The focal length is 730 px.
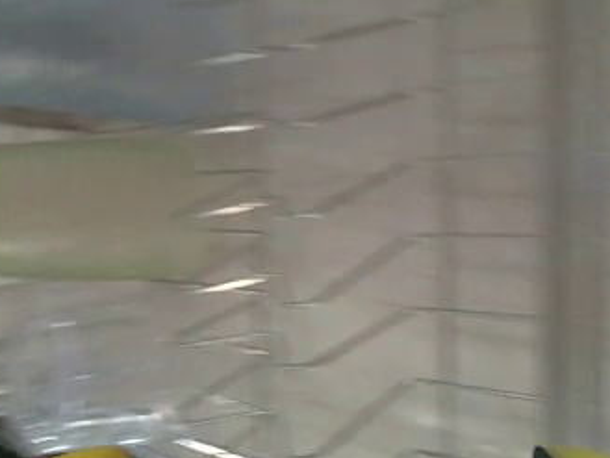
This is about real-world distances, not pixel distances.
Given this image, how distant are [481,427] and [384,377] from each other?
53 millimetres

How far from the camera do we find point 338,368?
14.62 inches

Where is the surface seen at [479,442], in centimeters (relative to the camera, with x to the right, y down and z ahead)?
(7.6, 9.3, 31.8)

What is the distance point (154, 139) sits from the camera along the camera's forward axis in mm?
382

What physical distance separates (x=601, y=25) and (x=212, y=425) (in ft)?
1.00

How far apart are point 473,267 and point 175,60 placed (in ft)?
0.61

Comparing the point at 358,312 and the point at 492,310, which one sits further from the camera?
the point at 358,312

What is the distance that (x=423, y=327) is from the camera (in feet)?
1.10

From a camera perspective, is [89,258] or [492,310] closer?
[492,310]

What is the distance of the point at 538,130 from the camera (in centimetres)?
29.5

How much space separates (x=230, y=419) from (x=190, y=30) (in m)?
0.22

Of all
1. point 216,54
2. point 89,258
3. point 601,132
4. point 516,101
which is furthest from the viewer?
point 216,54

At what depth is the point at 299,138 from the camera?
1.263 ft

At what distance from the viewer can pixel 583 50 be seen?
0.924 feet

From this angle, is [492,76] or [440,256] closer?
[492,76]

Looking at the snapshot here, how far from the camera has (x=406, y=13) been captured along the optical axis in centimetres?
33.6

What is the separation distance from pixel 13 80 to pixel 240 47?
0.13 m

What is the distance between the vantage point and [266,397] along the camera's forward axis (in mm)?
407

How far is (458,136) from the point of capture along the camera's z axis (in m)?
0.32

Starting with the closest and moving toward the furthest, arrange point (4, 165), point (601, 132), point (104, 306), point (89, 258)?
point (601, 132) < point (4, 165) < point (89, 258) < point (104, 306)

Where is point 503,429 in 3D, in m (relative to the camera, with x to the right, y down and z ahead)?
(0.085, 0.085, 0.310)

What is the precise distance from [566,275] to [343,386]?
13.1 cm

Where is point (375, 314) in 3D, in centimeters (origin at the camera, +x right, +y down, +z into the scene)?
(3.4, 4.1, 35.5)
